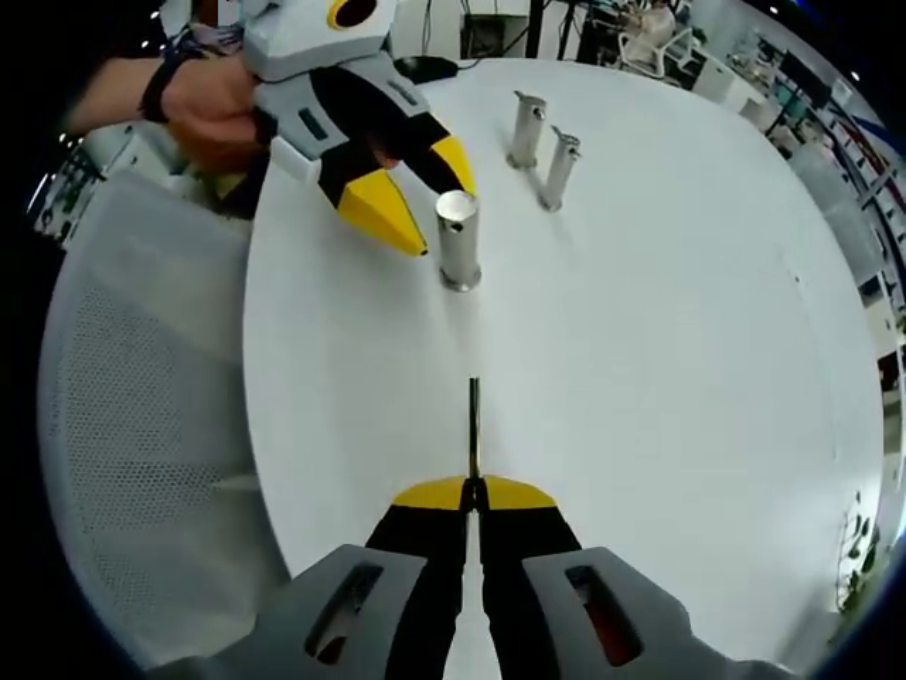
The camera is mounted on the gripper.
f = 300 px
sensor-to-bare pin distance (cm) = 13
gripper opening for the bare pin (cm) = 2
